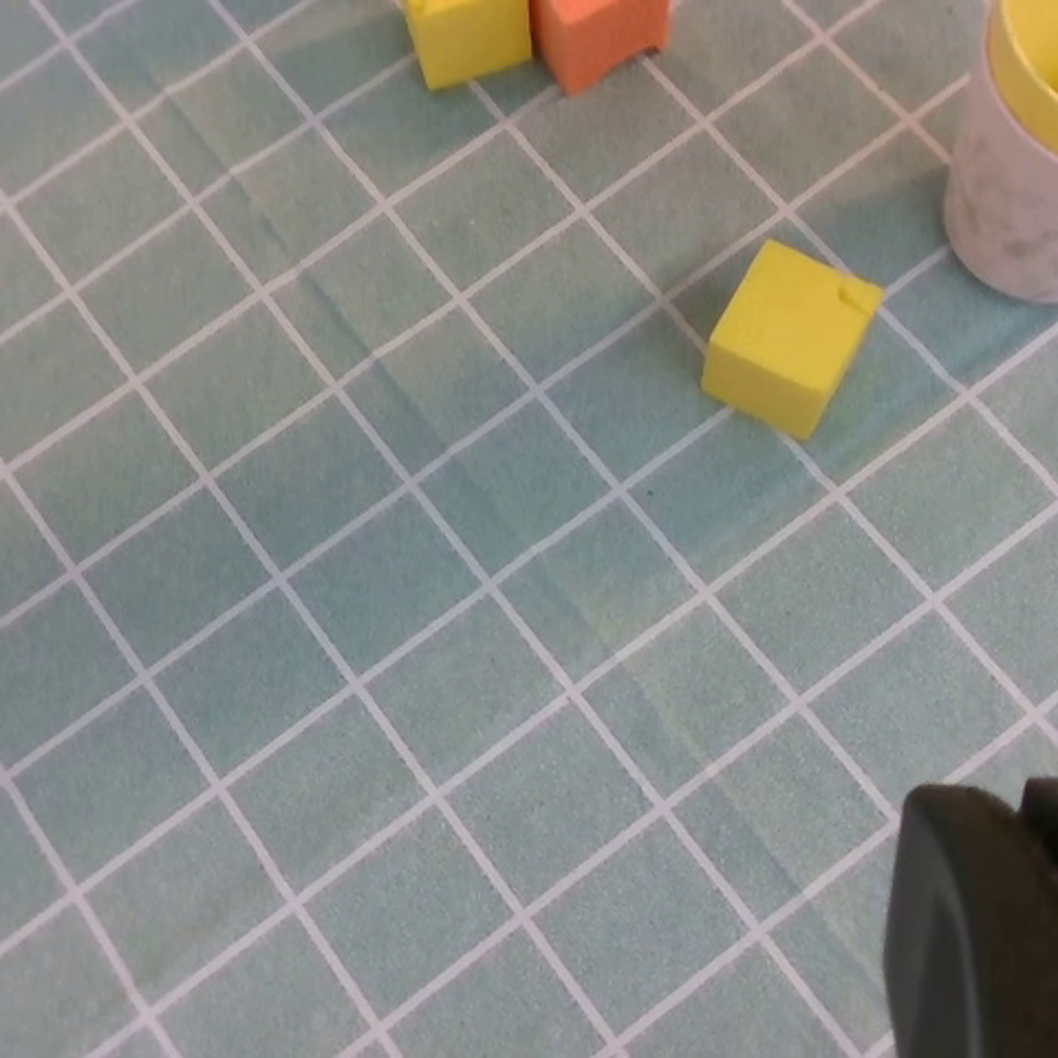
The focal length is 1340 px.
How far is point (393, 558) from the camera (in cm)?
38.8
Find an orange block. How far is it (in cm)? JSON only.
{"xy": [585, 38], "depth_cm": 40.2}
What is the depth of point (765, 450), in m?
0.387
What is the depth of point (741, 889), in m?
0.353
